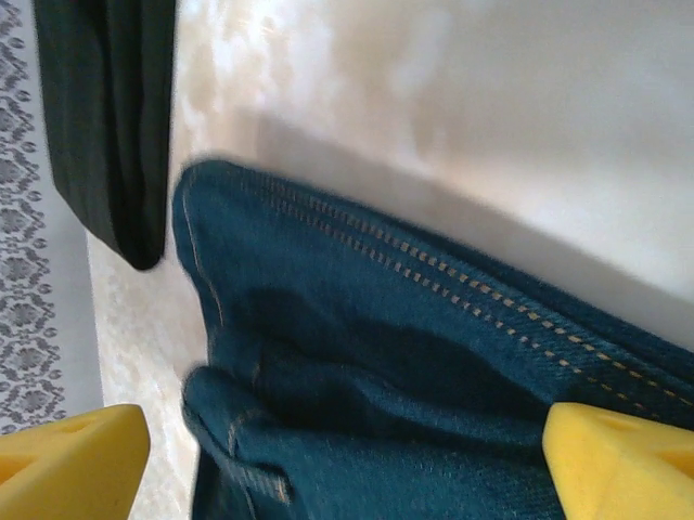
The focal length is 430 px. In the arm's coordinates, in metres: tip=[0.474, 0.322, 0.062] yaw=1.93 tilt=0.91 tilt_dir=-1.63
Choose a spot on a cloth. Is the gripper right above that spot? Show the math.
Cloth: at (104, 49)
Where the gripper would land: (459, 378)
Offset right in the image: about -0.246 m
Offset up in the image: about 0.149 m
Image right, in the arm's axes = (cos(yaw), sin(yaw)) = (cos(1.93), sin(1.93)) = (-0.352, 0.936)
Image up, in the arm's axes = (-sin(yaw), cos(yaw)) = (-0.936, -0.352)
Move = offset right * image right + offset up * image up = -0.246 * (-0.352, 0.936) + 0.149 * (-0.936, -0.352) = (-0.053, -0.283) m
Target = tip + move = (0.474, 0.322) + (-0.053, -0.283) = (0.421, 0.039) m
Distance to move = sqrt((-0.053)^2 + (-0.283)^2) = 0.288 m
Lined up (within 0.02 m)? 0.288 >= 0.02, so no
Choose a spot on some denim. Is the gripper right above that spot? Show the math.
Denim: at (386, 373)
Where the gripper would land: (459, 378)
Offset right in the image: about -0.027 m
Offset up in the image: about -0.006 m
Image right, in the arm's axes = (cos(yaw), sin(yaw)) = (cos(1.93), sin(1.93)) = (-0.352, 0.936)
Image up, in the arm's axes = (-sin(yaw), cos(yaw)) = (-0.936, -0.352)
Move = offset right * image right + offset up * image up = -0.027 * (-0.352, 0.936) + (-0.006) * (-0.936, -0.352) = (0.015, -0.023) m
Target = tip + move = (0.474, 0.322) + (0.015, -0.023) = (0.489, 0.299) m
Distance to move = sqrt(0.015^2 + (-0.023)^2) = 0.027 m
Lined up (within 0.02 m)? 0.027 >= 0.02, so no
